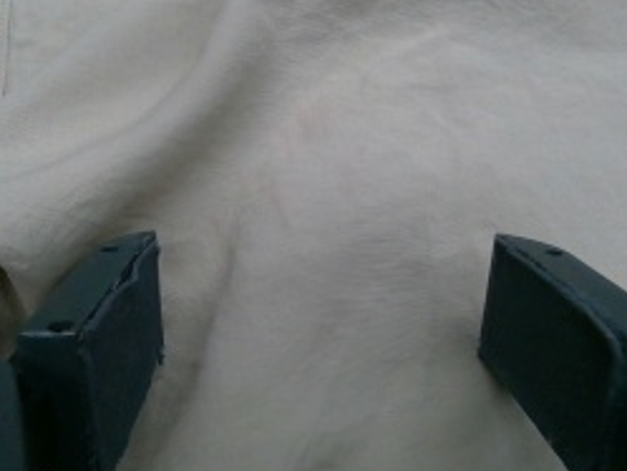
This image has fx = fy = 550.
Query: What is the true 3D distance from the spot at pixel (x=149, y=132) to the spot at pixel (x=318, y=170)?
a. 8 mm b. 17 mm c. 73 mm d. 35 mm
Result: d.
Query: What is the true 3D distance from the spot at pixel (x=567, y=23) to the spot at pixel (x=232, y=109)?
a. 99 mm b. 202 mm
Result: a.
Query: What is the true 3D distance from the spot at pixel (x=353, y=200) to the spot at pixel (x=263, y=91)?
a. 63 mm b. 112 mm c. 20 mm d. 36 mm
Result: d.
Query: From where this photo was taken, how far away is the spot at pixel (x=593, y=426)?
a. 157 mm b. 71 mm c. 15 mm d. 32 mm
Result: b.
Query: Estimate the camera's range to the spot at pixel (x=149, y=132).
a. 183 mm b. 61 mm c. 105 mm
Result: c.
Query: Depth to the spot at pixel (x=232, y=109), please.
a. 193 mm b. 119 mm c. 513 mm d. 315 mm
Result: b.
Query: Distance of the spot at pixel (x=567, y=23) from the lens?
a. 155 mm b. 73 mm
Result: a.
